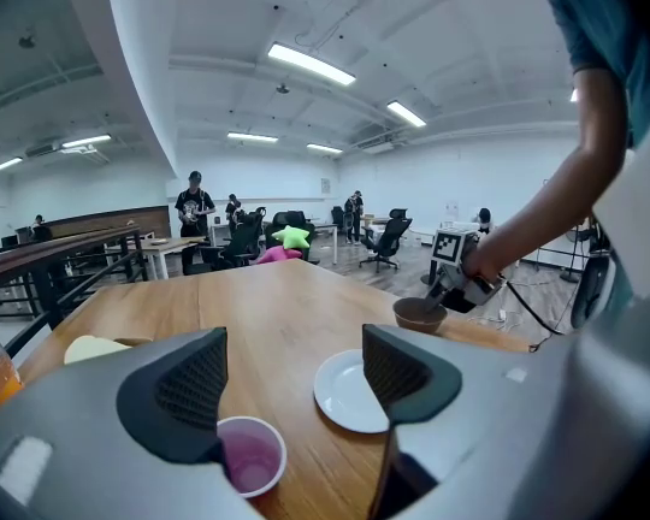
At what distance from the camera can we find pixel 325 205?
274.98 inches

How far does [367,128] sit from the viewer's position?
4.797m

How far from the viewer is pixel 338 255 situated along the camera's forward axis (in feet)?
14.329

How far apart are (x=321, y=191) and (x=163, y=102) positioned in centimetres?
575.3

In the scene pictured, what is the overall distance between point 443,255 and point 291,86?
397.7 cm

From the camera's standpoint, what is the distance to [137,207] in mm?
3386

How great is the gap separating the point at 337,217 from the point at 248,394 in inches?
261.05

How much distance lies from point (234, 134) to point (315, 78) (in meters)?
2.222

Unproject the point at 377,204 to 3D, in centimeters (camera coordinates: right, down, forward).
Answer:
(177.2, -183.1, 580.0)

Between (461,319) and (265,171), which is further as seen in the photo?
(265,171)

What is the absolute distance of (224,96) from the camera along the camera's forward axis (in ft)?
8.398

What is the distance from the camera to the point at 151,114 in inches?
42.91

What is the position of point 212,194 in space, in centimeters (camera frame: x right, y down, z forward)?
(-341.8, -198.8, 464.0)

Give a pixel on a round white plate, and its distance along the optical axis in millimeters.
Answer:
(344,393), 245 millimeters

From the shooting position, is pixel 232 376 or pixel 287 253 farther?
pixel 287 253

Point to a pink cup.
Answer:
[252,456]

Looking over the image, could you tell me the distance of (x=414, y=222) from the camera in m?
5.047

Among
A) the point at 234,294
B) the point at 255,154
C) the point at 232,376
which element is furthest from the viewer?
the point at 255,154

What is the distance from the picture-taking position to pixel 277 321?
1.413ft
